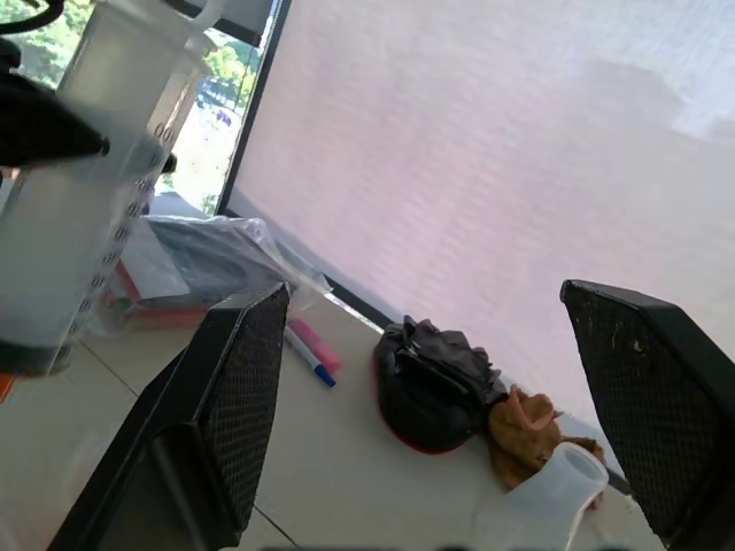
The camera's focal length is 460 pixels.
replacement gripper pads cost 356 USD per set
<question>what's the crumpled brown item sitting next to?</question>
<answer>the black rounded item and the translucent cup</answer>
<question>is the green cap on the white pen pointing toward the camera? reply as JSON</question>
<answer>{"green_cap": false, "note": "the white pen's cap is blue, not green"}</answer>
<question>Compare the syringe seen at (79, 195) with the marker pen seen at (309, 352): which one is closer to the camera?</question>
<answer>The syringe.</answer>
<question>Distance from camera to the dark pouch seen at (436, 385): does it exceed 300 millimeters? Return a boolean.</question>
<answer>True</answer>
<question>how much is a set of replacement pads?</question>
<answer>356 USD</answer>
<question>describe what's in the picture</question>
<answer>Two black gripper jaws over a light tiled surface with assorted small items, in front of a pale screen and a window with greenery outside.</answer>
